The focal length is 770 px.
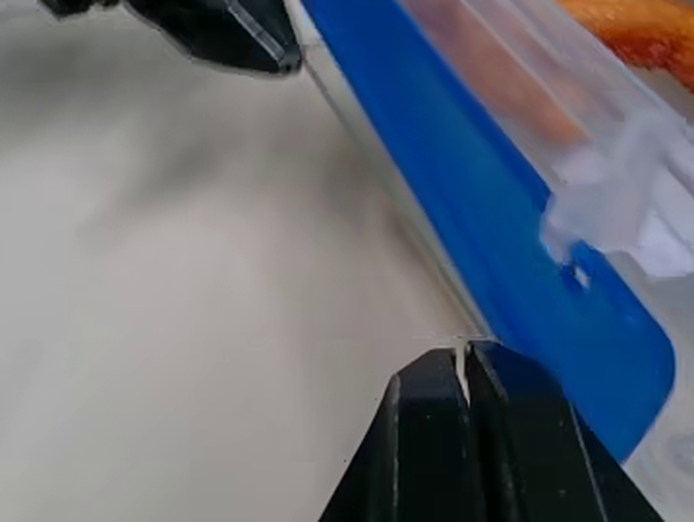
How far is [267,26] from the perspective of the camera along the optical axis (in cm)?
19.5

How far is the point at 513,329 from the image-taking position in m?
0.117

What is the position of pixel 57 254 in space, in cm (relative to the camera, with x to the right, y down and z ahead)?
(-7.9, -0.2, 22.0)

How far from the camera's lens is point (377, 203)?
0.230m

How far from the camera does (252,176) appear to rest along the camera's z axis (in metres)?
0.241

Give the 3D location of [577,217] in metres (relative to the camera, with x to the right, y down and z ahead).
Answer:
(0.035, -0.007, 0.112)

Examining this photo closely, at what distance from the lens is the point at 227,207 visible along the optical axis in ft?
0.758

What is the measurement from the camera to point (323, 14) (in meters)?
0.174

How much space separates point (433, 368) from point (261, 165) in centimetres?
17.0

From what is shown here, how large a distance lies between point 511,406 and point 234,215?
16.5cm

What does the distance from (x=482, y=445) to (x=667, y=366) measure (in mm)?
41

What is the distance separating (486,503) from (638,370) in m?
0.047

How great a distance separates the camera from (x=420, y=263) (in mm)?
212

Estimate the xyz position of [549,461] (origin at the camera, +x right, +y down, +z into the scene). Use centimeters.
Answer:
(1.8, 1.8, 6.5)

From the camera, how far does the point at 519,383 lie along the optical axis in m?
0.079

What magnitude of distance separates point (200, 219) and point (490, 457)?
0.172 m

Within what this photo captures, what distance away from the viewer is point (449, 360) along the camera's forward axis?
0.297 feet
